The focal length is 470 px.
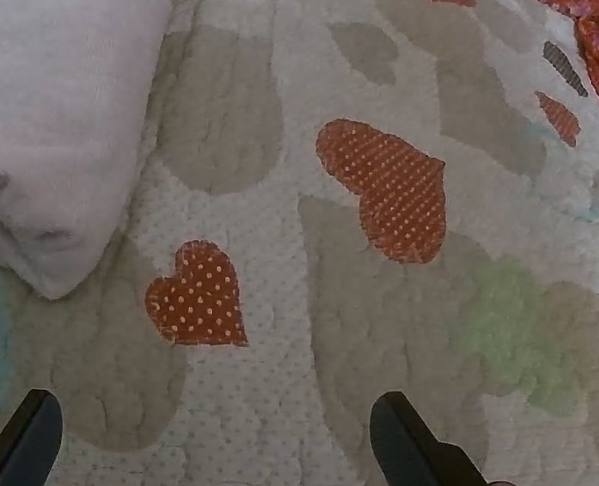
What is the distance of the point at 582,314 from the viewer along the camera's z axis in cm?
27.2

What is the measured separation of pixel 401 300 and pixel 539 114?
27.6 centimetres

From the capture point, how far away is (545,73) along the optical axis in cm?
42.4

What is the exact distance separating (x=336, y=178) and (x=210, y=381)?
127 millimetres

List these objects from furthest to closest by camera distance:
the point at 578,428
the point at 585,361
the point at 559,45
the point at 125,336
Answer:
the point at 559,45
the point at 585,361
the point at 578,428
the point at 125,336

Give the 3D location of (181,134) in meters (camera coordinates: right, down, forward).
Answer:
(-0.057, -0.054, 0.221)

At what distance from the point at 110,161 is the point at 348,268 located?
11.5 cm

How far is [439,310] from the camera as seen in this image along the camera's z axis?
224 mm

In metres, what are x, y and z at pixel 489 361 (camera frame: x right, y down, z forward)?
(0.098, 0.058, 0.220)

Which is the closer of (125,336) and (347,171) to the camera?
(125,336)

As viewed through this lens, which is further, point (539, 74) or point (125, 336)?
point (539, 74)

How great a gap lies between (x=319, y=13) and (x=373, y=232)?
0.190 meters

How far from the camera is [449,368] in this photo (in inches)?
8.19

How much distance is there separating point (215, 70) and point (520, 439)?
257 mm

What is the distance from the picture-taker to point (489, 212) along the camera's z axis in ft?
0.928

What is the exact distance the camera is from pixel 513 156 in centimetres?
33.0

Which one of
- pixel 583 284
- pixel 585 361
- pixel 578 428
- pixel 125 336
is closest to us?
pixel 125 336

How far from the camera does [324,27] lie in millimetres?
317

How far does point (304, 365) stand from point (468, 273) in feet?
0.376

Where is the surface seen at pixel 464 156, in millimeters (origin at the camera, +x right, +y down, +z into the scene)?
(113, -59, 303)

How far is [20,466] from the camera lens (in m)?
0.071

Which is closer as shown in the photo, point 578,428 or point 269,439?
point 269,439

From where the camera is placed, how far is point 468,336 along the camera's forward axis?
22.3 cm
